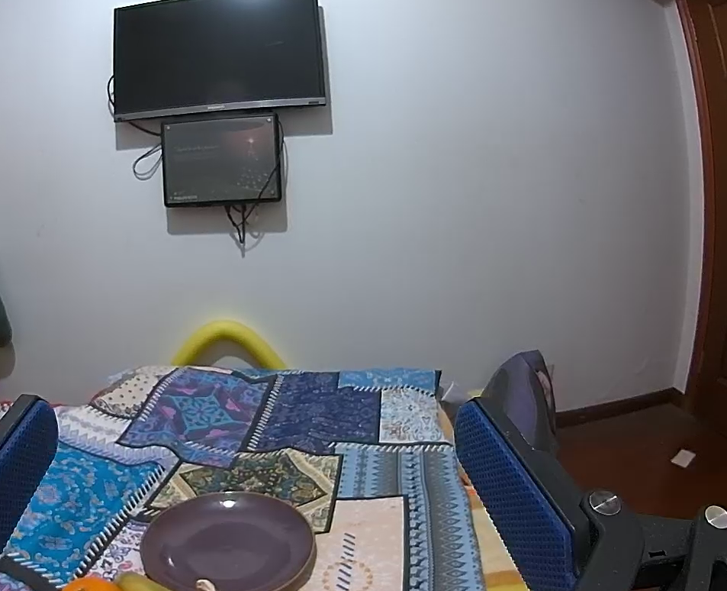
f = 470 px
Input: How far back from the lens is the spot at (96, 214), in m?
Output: The spot at (96, 214) lies at roughly 1.456 metres from the camera.
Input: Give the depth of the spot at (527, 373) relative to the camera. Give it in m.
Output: The z-distance from the camera to the spot at (527, 373) is 1.583 metres.
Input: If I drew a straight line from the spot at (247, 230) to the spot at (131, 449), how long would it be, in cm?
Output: The spot at (247, 230) and the spot at (131, 449) sit about 102.3 centimetres from each other.
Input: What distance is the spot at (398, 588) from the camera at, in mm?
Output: The z-distance from the camera to the spot at (398, 588) is 429 millimetres.
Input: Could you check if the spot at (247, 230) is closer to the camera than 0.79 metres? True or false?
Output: False.
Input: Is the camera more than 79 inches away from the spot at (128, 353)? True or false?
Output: False.
